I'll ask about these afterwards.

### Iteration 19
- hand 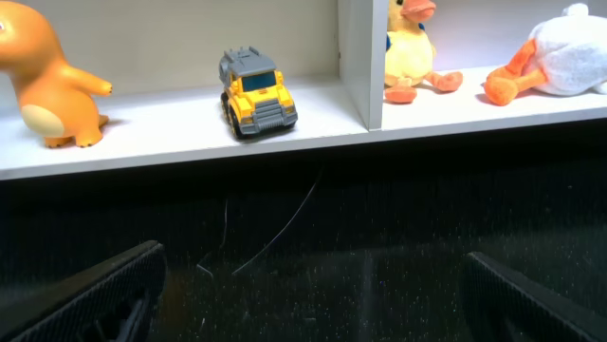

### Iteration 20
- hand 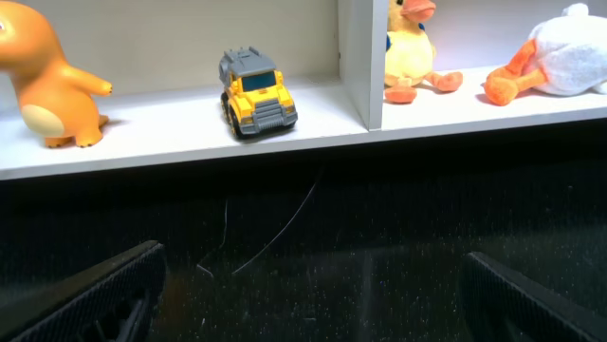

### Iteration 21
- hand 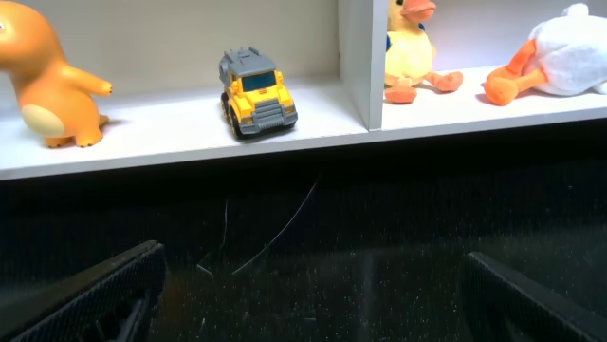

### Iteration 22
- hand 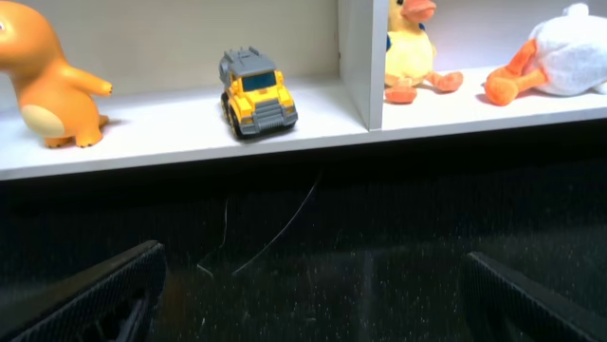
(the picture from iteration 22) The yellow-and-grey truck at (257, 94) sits 28 centimeters from the camera.
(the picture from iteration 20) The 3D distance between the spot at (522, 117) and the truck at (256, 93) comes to 26 centimeters.
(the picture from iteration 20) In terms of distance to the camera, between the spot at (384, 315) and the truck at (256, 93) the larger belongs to the truck at (256, 93).
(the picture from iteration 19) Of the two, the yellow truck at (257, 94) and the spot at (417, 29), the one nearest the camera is the yellow truck at (257, 94).
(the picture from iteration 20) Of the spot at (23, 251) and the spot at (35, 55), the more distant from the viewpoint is the spot at (23, 251).
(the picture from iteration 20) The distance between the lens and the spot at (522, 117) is 30 centimeters.
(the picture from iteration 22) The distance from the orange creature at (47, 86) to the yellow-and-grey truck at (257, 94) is 20 centimeters.
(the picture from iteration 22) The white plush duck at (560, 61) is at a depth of 30 centimeters.
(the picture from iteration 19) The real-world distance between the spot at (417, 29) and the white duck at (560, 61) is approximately 14 centimeters.
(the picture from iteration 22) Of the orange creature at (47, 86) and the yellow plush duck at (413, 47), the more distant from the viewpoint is the yellow plush duck.
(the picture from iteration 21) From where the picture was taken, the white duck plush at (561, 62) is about 30 centimeters away.
